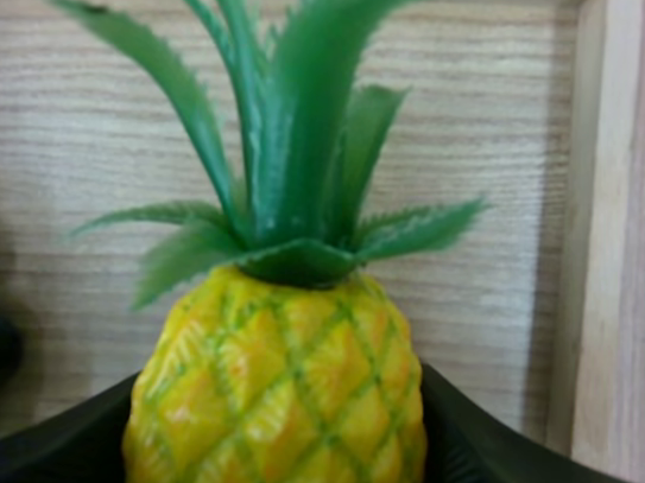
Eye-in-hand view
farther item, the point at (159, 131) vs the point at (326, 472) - the point at (159, 131)
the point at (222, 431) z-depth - 6.9 centimetres
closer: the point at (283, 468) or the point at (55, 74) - the point at (283, 468)
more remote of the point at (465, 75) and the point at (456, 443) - the point at (465, 75)
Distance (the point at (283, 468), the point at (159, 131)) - 9.7 centimetres
